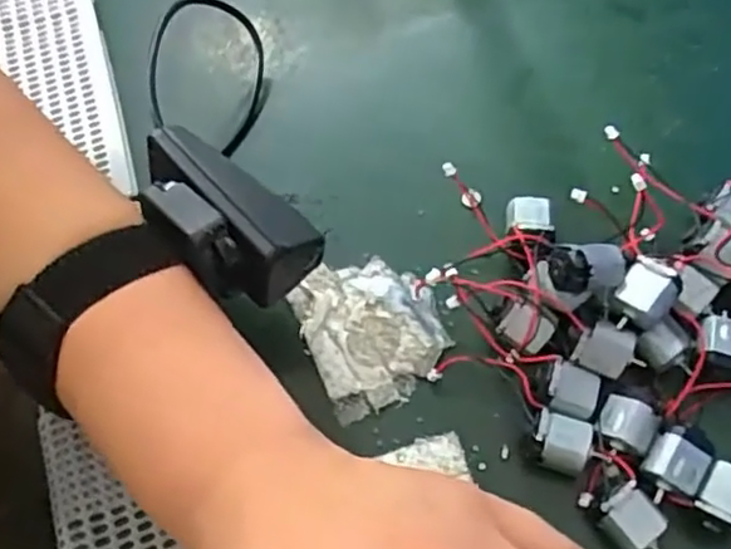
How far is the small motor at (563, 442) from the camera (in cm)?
27.8
